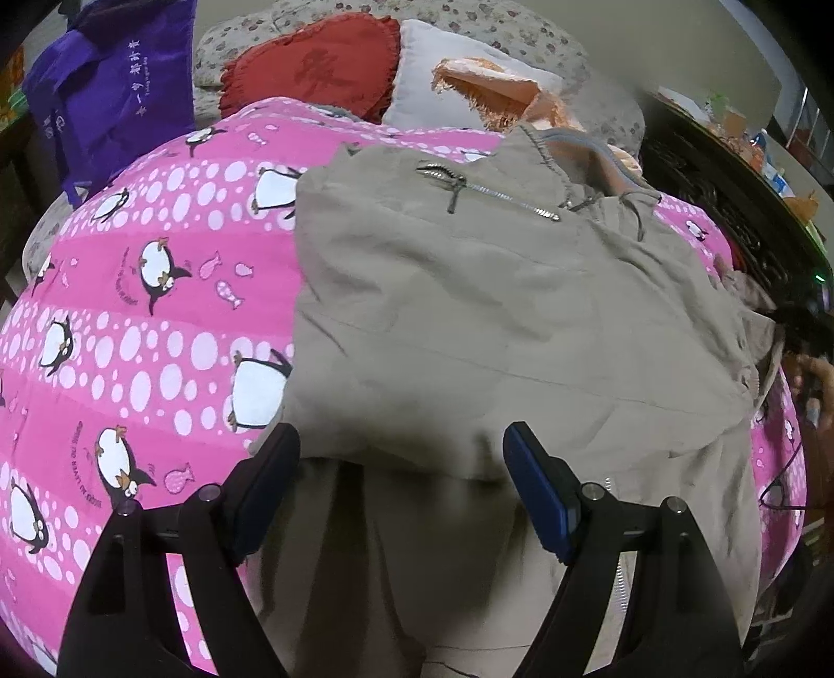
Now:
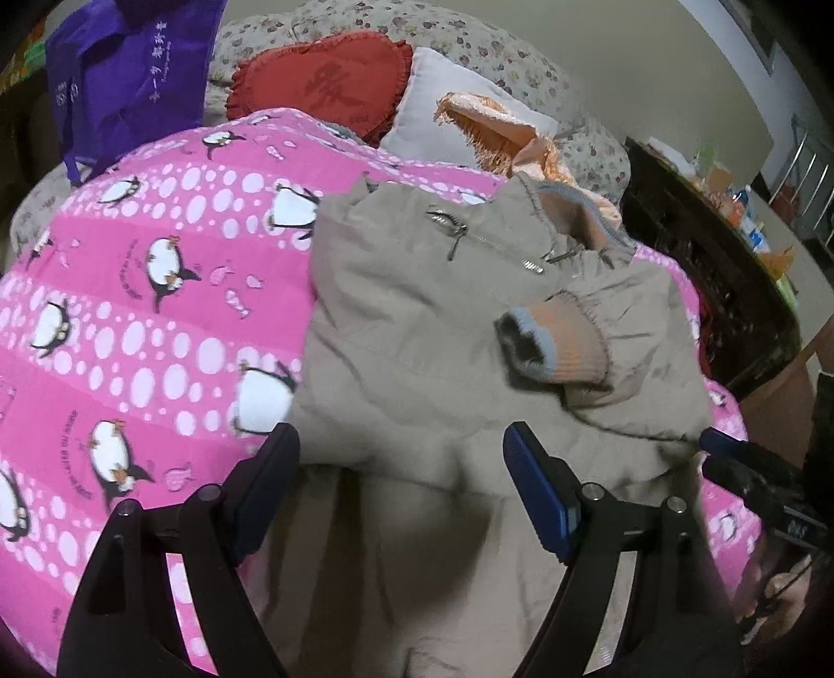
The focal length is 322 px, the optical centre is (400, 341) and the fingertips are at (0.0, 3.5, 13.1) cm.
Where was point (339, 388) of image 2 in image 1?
[330, 372]
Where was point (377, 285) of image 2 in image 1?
[364, 253]
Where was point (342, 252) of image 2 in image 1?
[322, 223]
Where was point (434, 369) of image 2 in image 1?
[432, 341]
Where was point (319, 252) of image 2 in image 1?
[299, 227]
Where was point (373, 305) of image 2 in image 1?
[362, 276]
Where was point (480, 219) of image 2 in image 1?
[481, 172]
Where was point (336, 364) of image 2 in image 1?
[326, 346]
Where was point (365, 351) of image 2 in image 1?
[354, 328]
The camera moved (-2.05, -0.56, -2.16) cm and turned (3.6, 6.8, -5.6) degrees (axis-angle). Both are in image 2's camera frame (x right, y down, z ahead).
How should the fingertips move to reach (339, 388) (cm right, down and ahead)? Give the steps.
Same point in image 1: (330, 372)
Lens distortion: small
With the camera's turn undone = (330, 372) rotated by (-3.6, -6.8, 5.6) degrees = (284, 385)
Disparity in x = 284 - 339 = -55 px
Pixels from centre = 284 - 400 = -116 px
Depth = (focal length · move right - pixels from centre · move ahead) / disparity = (322 · (-2.05) - (-116) · (-2.16)) / (-55) = (-660.1 - 250.56) / (-55) = -910.66 / (-55) = 16.6 cm
Right of the camera = (x - centre x) · depth / focal length = (339 - 400) · 16.6 / 322 = -3.1 cm
Down from the camera = (y - centre y) · depth / focal length = (388 - 341) · 16.6 / 322 = 2.4 cm
Offset = (right, down, depth) - fingertips = (-3.1, 2.4, 16.6) - (0.0, 3.5, 13.1) = (-3.1, -1.1, 3.5) cm
Between the fingers? no
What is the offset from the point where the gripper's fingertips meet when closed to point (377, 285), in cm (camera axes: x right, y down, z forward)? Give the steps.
Same point in image 1: (364, 253)
Lens distortion: small
With the camera's turn undone = (364, 253) rotated by (-3.6, -6.8, 5.6) degrees = (333, 268)
Disparity in x = 333 - 377 = -44 px
Pixels from centre = 333 - 400 = -67 px
Depth = (focal length · move right - pixels from centre · move ahead) / disparity = (322 · (-2.05) - (-67) · (-2.16)) / (-44) = (-660.1 - 144.72) / (-44) = -804.82 / (-44) = 18.3 cm
Right of the camera = (x - centre x) · depth / focal length = (377 - 400) · 18.3 / 322 = -1.3 cm
Down from the camera = (y - centre y) · depth / focal length = (285 - 341) · 18.3 / 322 = -3.2 cm
Offset = (right, down, depth) - fingertips = (-1.3, -3.2, 18.3) - (0.0, 3.5, 13.1) = (-1.3, -6.7, 5.2) cm
Between the fingers? no
